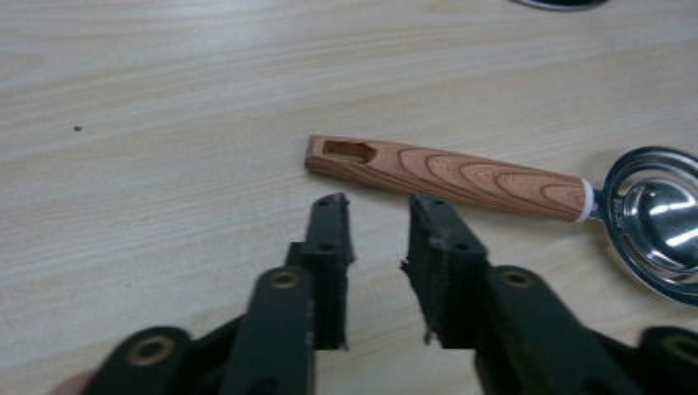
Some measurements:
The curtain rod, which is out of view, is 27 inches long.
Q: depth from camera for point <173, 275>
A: 0.148 metres.
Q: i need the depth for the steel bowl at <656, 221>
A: 0.181 metres.
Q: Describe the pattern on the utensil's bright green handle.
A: The handle is brown, with a wood-grain pattern.
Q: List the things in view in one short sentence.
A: A metal utensil with a handle lies on a pale wood-grain surface, with black gripper jaws in front and part of a dark, shiny object at the top edge.
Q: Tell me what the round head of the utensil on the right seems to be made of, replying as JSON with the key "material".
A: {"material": "metal"}
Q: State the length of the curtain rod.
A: 27 inches
